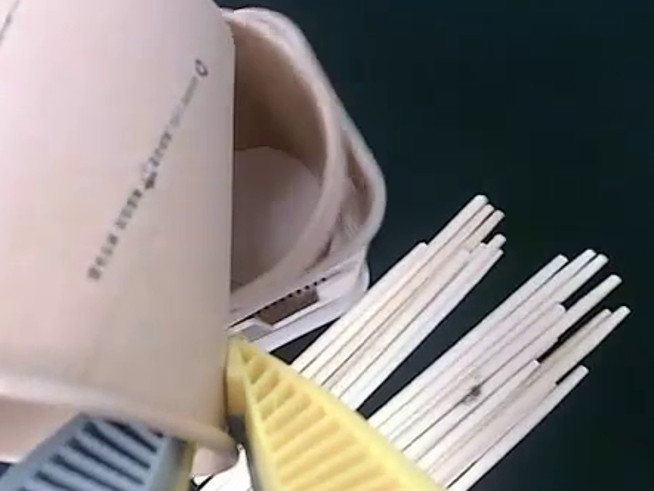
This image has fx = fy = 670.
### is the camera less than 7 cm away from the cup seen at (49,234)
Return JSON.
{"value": false}

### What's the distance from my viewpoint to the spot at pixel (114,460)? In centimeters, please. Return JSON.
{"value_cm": 9.2}

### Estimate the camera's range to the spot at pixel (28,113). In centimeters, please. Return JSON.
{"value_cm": 10.7}

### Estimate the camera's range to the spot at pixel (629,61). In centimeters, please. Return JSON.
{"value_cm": 34.6}

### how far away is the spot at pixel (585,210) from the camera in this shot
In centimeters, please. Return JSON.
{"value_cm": 33.3}

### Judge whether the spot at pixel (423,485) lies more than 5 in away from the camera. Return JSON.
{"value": false}

